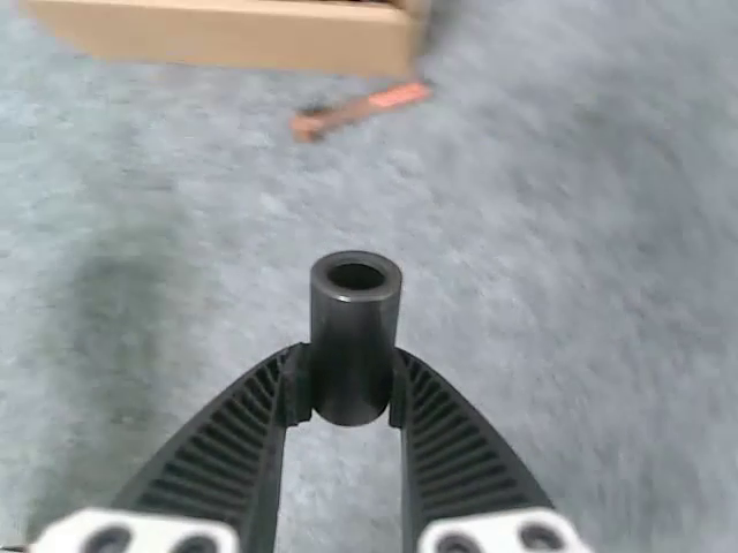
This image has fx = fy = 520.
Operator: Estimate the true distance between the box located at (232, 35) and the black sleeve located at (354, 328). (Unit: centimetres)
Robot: 20 cm
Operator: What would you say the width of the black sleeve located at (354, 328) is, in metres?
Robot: 0.02 m
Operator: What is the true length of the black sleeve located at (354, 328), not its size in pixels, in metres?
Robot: 0.04 m
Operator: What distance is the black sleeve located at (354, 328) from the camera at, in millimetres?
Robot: 109 mm
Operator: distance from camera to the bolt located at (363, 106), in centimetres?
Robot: 28 cm
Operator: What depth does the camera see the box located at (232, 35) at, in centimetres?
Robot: 25 cm
